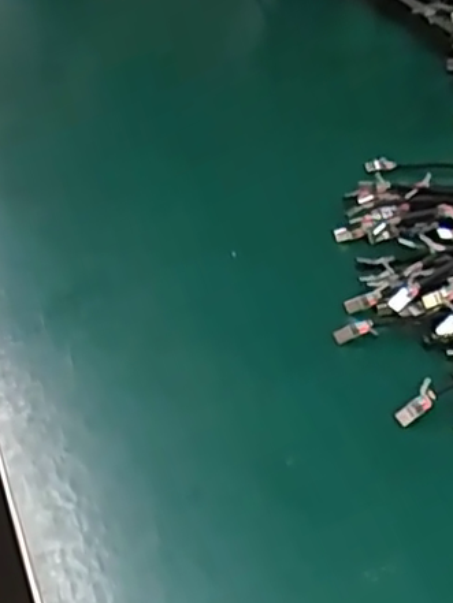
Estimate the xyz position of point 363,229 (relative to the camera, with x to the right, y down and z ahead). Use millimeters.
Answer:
(94, -52, 556)

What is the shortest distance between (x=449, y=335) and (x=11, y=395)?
0.862 ft

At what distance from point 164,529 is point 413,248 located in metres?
0.27

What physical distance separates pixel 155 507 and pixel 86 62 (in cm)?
85.3

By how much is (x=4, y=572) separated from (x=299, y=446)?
78.0cm

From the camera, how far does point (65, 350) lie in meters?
0.46

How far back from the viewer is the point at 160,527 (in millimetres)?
391

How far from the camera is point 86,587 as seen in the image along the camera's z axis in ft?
1.19

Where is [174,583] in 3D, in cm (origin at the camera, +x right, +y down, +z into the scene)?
(-2.6, 13.1, 37.1)

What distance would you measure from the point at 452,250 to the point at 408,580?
228 mm

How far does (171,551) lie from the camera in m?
0.38

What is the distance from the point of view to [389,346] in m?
0.49

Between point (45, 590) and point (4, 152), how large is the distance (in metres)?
0.39

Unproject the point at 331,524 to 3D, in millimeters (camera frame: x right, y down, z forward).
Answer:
(50, 110, 403)

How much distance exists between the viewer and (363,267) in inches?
21.26

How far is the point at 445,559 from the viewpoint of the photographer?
397 millimetres

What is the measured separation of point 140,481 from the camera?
40.8cm

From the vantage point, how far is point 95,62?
1.10 metres
